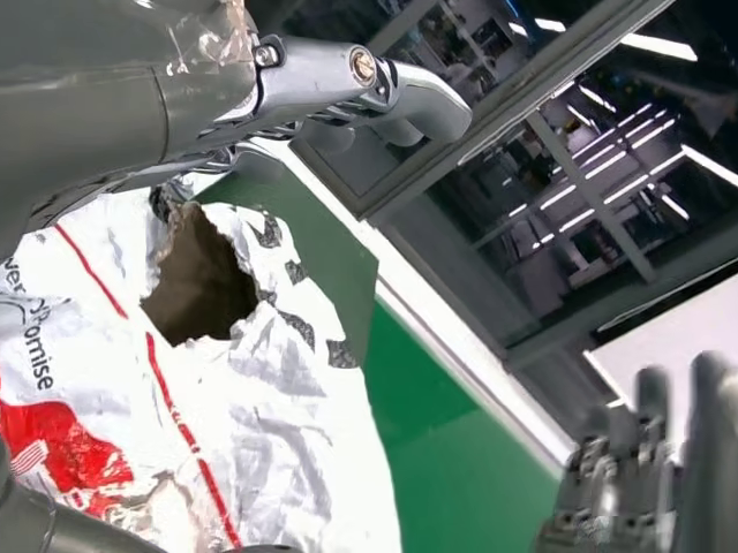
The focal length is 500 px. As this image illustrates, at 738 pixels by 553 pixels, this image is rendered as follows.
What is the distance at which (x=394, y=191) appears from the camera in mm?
2355

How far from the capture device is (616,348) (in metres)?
2.68

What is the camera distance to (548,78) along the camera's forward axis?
86.30 inches

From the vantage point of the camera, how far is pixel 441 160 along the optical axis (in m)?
2.29
